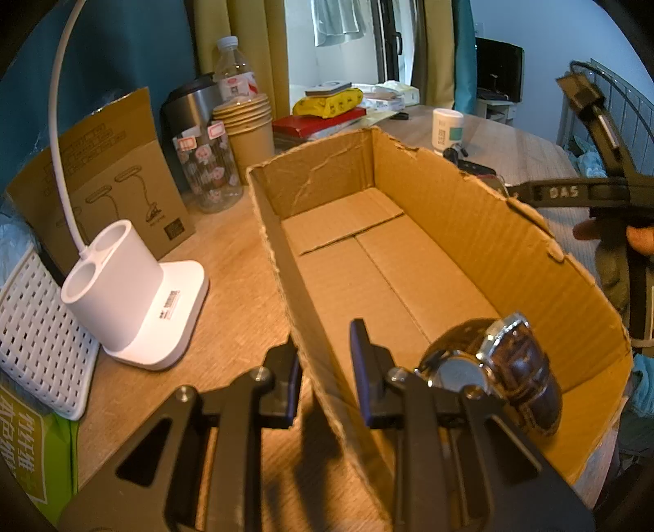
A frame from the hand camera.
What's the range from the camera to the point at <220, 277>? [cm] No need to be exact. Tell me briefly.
From the lens, the point at <220, 277> is about 20cm away.
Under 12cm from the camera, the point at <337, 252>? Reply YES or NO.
NO
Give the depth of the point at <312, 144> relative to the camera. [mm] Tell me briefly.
The depth of the point at <312, 144> is 202mm.
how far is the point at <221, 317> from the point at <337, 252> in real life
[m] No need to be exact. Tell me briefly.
Taking depth into account, the point at <337, 252> and the point at <221, 317> are 0.10m apart.
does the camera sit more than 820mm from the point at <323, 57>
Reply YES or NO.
YES
